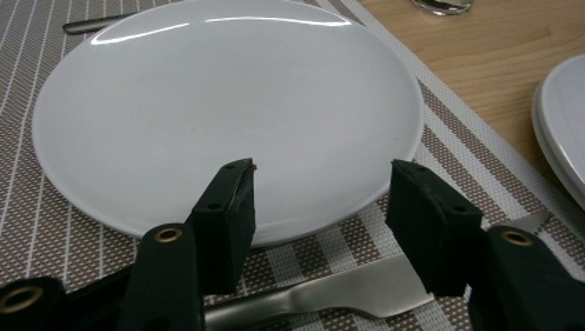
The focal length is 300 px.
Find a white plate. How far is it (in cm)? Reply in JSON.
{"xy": [214, 83], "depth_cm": 22.8}
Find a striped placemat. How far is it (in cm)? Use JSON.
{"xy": [57, 244], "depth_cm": 14.0}
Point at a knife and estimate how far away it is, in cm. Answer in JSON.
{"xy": [378, 290], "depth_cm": 12.7}
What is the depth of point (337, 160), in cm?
17.8
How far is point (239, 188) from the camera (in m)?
0.083
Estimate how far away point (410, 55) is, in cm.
26.5
